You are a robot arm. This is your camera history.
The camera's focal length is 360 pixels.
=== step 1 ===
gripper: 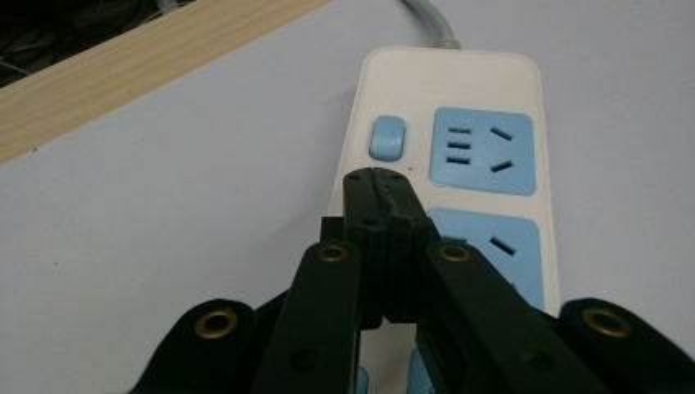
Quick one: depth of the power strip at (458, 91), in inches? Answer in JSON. {"answer_in": 5.4}
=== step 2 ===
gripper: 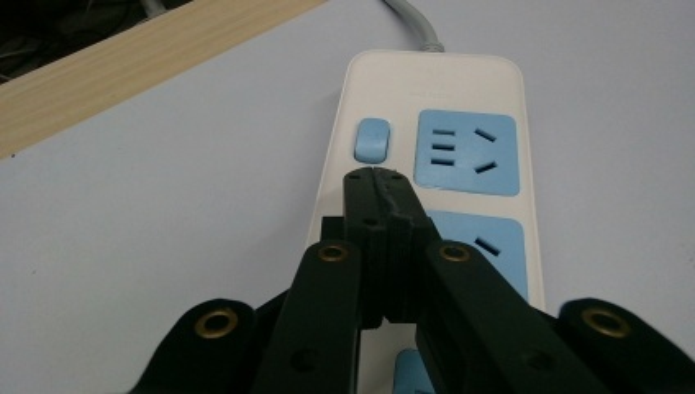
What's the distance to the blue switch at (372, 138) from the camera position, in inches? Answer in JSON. {"answer_in": 5.1}
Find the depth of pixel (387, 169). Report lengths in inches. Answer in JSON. {"answer_in": 4.4}
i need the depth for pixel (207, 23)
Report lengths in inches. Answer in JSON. {"answer_in": 10.0}
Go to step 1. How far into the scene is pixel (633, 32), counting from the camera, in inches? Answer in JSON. {"answer_in": 7.3}
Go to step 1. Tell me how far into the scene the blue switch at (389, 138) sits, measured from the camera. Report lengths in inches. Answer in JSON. {"answer_in": 5.0}
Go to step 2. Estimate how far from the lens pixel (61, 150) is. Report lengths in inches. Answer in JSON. {"answer_in": 7.0}
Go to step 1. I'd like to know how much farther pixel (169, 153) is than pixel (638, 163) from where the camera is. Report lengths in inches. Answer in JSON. {"answer_in": 1.0}
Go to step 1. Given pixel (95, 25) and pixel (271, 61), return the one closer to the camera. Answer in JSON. {"answer": "pixel (271, 61)"}
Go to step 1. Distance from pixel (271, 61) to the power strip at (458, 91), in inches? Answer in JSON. {"answer_in": 4.4}
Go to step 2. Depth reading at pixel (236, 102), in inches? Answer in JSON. {"answer_in": 7.3}
